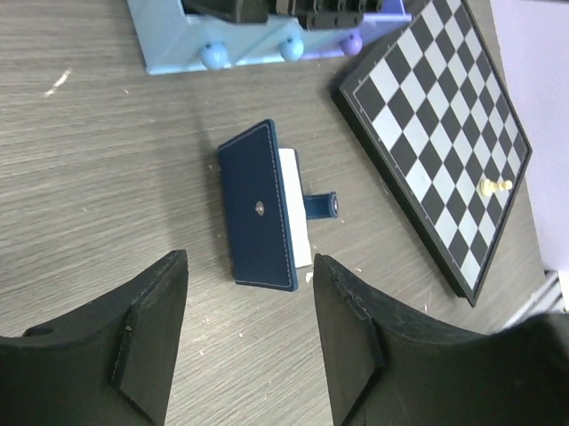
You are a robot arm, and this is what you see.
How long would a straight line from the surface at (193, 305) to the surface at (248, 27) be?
Roughly 7.6 in.
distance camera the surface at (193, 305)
Roughly 10.6 in.
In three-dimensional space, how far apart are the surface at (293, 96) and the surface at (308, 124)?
Roughly 1.1 in.
